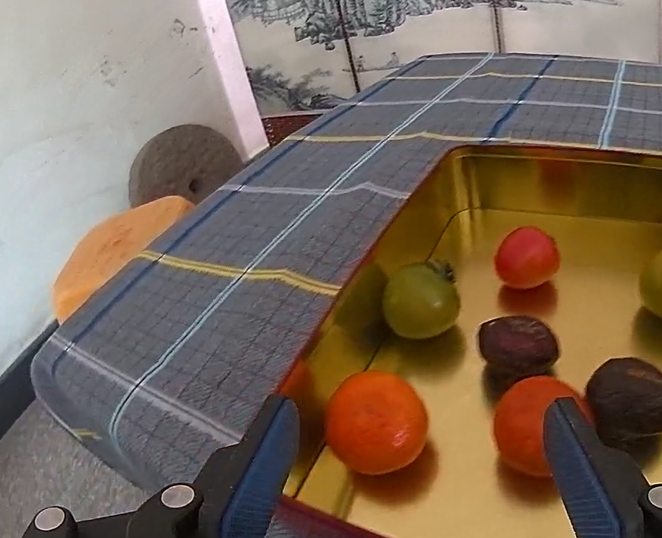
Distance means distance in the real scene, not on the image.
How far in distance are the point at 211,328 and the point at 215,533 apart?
217mm

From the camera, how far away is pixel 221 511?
73mm

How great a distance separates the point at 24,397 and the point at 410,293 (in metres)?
1.575

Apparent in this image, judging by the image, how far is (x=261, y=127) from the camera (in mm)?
1807

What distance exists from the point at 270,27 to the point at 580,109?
1.357 metres

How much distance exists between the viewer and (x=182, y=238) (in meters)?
0.396

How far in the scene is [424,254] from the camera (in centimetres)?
25.9

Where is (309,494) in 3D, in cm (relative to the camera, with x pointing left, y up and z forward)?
(1.1, -9.0, 17.4)

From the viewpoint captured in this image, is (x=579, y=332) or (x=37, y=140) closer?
(x=579, y=332)

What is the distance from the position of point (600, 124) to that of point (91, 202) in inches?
58.54

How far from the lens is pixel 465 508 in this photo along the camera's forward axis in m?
0.152

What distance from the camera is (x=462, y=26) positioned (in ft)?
3.669

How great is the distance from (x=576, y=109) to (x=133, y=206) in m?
1.433

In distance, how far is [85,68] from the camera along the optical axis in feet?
4.192

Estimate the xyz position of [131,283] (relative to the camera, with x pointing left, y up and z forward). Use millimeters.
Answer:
(164, -10, 359)

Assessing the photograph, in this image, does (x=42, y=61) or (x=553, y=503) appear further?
(x=42, y=61)

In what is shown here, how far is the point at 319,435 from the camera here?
0.612 feet

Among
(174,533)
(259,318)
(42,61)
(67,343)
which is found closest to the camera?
(174,533)

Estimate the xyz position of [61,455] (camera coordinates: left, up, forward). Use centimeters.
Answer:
(77.6, -49.8, 107.7)

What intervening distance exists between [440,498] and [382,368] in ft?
0.239

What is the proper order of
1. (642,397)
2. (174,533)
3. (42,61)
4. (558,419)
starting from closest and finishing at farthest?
(174,533) → (558,419) → (642,397) → (42,61)

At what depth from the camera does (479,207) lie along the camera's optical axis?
295 mm

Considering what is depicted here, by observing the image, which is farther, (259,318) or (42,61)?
(42,61)
